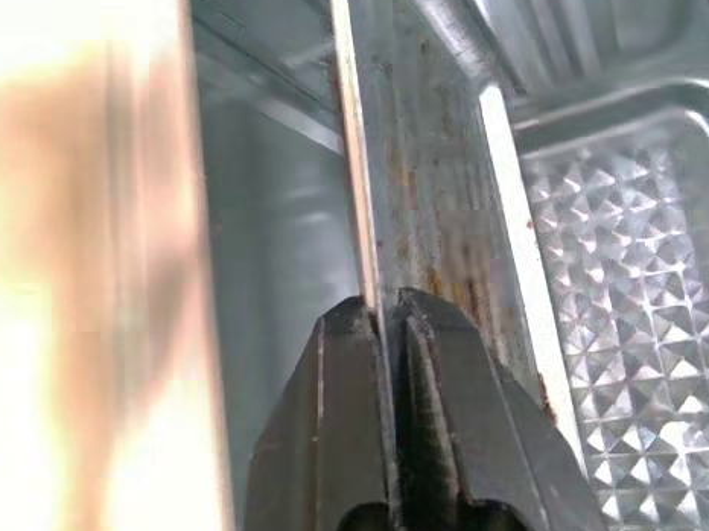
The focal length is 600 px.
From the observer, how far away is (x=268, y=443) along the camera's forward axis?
0.07m

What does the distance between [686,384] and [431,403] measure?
0.28 meters

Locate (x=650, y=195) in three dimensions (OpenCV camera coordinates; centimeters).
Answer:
(16.2, -3.8, 33.2)

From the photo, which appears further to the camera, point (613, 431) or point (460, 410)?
point (613, 431)

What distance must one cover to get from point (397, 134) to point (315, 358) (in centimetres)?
5.7

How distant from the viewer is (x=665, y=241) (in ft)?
1.06

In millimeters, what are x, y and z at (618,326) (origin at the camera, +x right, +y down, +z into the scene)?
(137, 32, 315)

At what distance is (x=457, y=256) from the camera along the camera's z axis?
0.15 metres

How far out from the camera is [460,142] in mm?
180

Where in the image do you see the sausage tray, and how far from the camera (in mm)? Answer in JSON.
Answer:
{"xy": [428, 200], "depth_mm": 129}

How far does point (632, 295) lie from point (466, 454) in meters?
0.29

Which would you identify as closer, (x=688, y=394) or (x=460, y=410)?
(x=460, y=410)

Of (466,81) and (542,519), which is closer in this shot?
(542,519)

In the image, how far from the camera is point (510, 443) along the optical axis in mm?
64

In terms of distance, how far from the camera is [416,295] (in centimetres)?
8.8

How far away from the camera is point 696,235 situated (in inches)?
12.43

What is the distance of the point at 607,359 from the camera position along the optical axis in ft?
1.03
